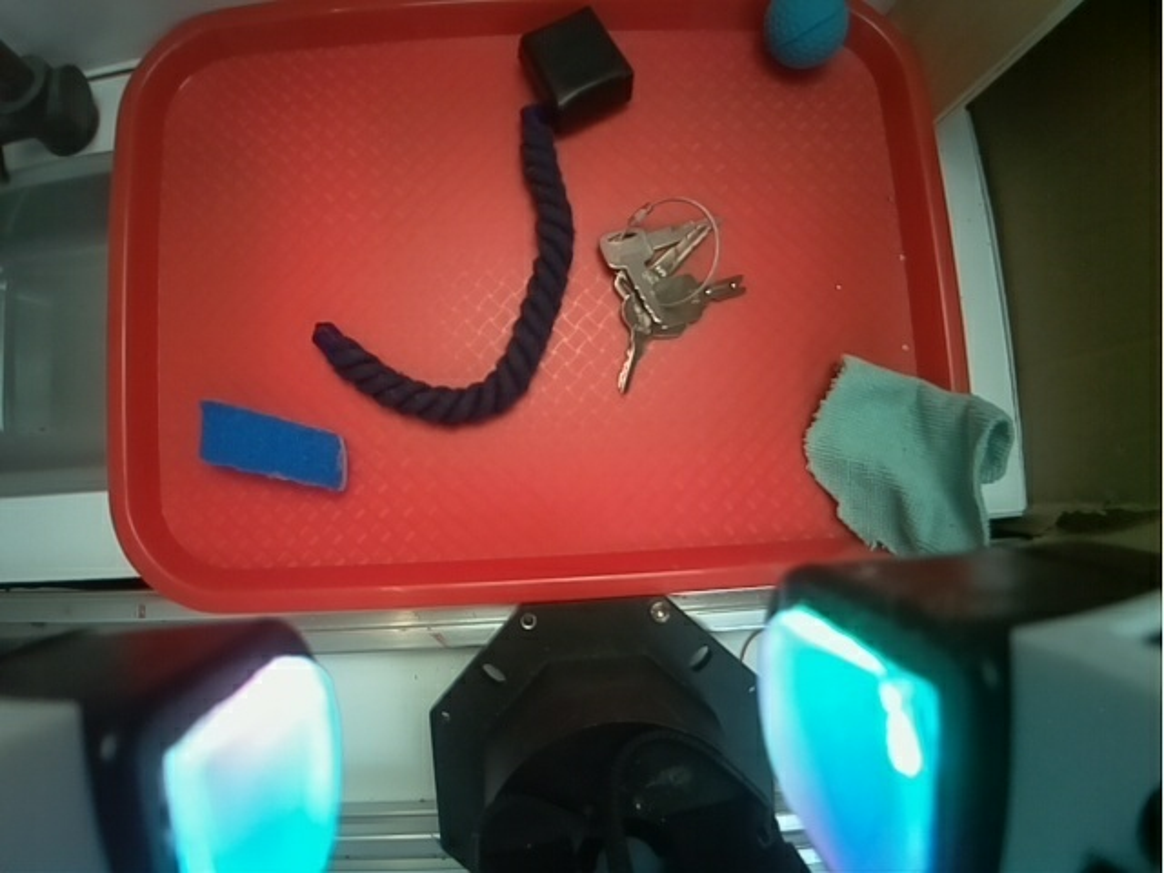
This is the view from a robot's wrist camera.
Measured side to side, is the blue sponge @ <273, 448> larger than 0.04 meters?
no
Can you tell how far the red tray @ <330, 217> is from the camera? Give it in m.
0.302 meters
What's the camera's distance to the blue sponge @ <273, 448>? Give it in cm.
28.0 centimeters
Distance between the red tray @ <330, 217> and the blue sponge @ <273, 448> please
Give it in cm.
12.1 centimeters
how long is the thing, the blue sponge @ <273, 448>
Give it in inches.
2.9 inches
